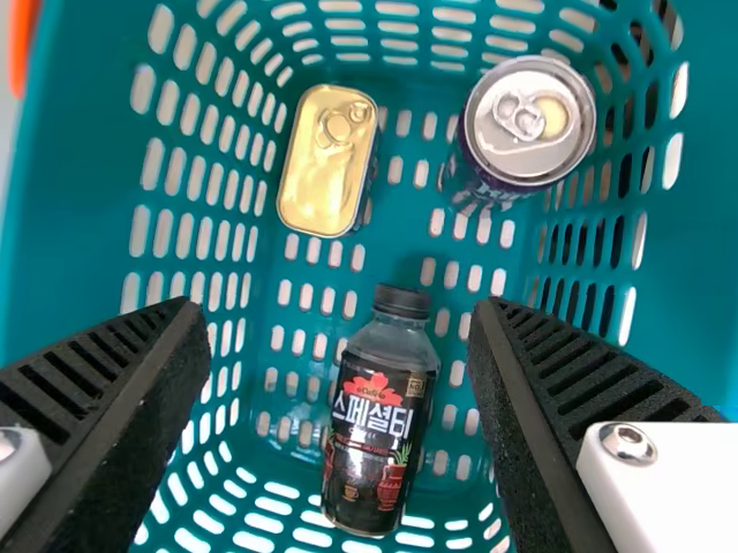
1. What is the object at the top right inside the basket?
A drink can
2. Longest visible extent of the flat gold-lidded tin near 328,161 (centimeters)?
Roughly 10.2 cm
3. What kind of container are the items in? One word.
Basket
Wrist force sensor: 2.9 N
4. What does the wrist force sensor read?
The wrist force sensor reads 2.9 N.
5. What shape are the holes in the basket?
The holes are elongated with rounded ends.
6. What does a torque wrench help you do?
It helps you tighten a bolt or nut to a set torque.
